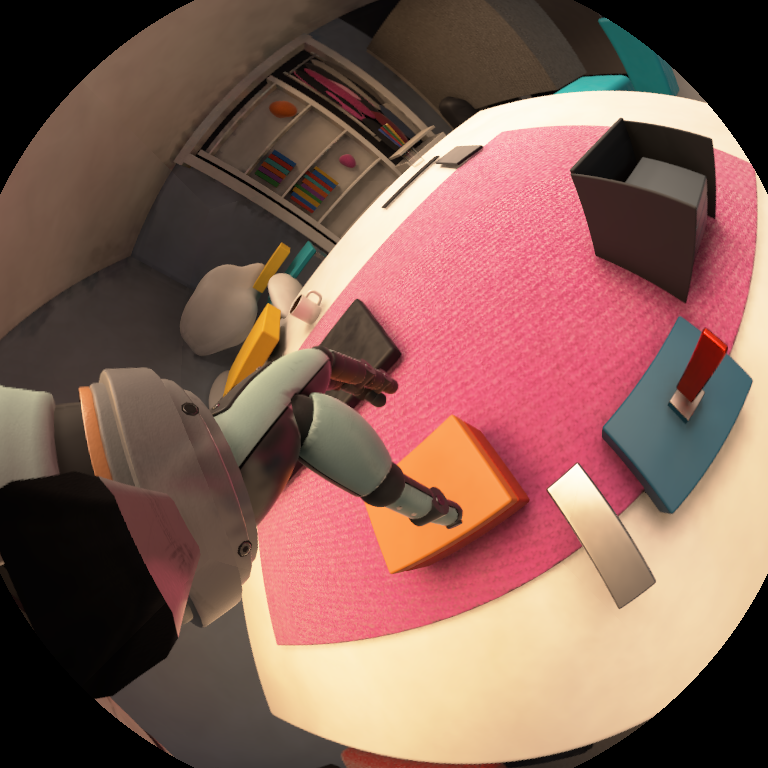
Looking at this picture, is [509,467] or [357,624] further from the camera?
[357,624]

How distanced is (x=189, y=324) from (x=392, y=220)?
1.722m

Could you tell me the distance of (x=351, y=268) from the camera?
0.809 metres

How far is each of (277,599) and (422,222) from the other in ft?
3.203

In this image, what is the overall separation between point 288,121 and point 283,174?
0.672 meters

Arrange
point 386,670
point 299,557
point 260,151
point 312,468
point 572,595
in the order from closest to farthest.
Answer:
point 312,468 → point 572,595 → point 386,670 → point 299,557 → point 260,151

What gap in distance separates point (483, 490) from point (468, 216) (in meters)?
0.523

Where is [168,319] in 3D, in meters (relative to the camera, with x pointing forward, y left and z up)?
(1.774, 2.019, 0.604)

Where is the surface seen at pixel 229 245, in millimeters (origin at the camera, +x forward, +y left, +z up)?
(2283, 1763, 1580)

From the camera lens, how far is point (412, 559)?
195mm

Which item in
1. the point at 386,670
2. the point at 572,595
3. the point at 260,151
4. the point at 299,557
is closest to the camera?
the point at 572,595

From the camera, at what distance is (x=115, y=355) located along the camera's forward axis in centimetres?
109.7

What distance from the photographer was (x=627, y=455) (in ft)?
0.428

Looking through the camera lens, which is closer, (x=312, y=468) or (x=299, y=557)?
(x=312, y=468)

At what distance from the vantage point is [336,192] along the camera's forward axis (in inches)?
87.89

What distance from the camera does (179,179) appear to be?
1.535 meters

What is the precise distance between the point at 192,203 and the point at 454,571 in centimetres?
347.9

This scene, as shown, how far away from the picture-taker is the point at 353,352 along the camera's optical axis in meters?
0.481

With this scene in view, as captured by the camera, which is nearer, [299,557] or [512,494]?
[512,494]

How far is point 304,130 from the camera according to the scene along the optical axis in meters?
1.655

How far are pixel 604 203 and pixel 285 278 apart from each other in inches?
62.46

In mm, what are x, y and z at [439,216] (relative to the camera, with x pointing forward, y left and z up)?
(530, -136, 410)

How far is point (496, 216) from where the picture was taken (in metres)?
0.385
